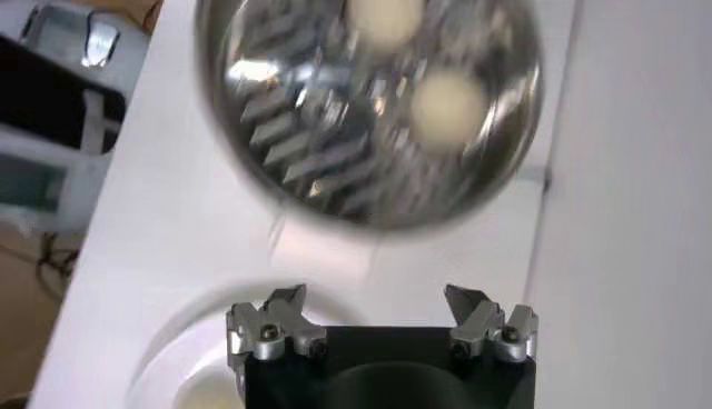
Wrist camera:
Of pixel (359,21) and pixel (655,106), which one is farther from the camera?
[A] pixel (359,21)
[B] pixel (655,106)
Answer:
B
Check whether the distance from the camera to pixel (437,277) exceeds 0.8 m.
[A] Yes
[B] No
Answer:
B
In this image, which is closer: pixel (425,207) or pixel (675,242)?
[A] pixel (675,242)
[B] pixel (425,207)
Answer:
B
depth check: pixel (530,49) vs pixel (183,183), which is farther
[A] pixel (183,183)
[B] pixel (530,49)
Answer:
A
